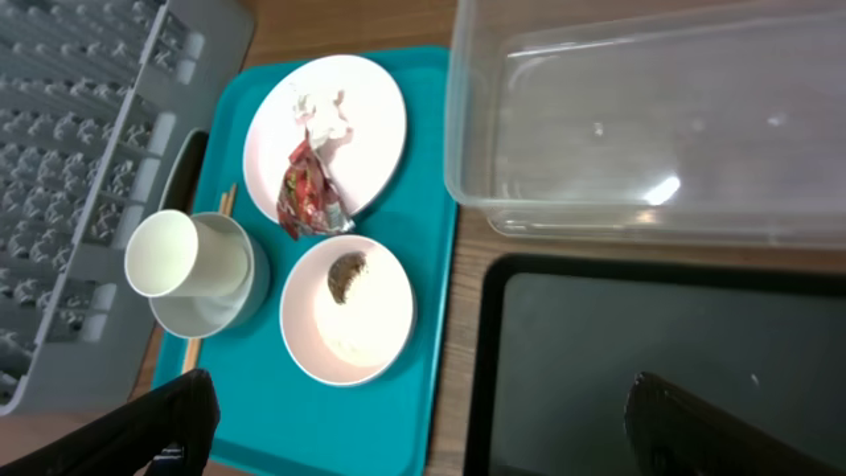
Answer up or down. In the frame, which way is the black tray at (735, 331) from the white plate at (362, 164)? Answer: Down
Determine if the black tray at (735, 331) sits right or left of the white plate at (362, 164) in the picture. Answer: Right
